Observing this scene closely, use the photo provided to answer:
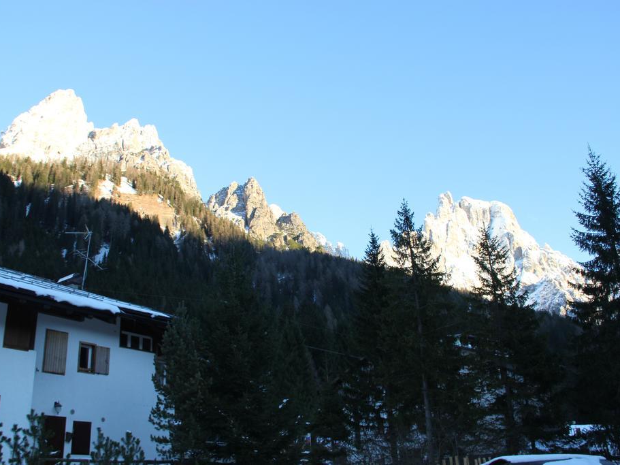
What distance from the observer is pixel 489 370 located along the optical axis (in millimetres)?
26157

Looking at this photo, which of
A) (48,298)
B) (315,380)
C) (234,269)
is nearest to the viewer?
(48,298)

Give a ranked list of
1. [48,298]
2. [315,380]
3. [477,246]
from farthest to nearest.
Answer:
[315,380] > [477,246] > [48,298]

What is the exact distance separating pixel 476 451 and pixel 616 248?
12.5 metres

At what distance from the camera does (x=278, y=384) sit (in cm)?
2205

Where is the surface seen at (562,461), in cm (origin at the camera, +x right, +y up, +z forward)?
(607, -550, 1230)

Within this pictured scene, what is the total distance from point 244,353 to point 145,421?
8198mm

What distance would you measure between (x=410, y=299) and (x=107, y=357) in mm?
14702

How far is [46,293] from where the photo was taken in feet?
63.5

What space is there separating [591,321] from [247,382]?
1809 centimetres

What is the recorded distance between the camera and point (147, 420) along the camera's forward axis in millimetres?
25194

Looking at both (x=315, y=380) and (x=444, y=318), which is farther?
(x=315, y=380)

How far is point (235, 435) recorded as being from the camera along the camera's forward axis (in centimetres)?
1904

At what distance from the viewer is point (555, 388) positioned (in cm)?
2721

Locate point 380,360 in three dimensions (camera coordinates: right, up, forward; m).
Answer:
(3.69, -6.75, 26.86)

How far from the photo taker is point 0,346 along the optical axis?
18.3 metres

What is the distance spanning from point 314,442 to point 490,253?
1447 centimetres

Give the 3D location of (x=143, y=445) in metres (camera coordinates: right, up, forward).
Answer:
(-8.13, -10.40, 24.77)

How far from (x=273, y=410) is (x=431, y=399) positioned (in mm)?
8031

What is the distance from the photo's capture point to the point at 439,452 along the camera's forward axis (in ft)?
74.8

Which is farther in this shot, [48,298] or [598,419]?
[598,419]

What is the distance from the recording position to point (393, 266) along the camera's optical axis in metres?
26.6

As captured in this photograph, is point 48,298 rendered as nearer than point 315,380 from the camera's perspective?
Yes
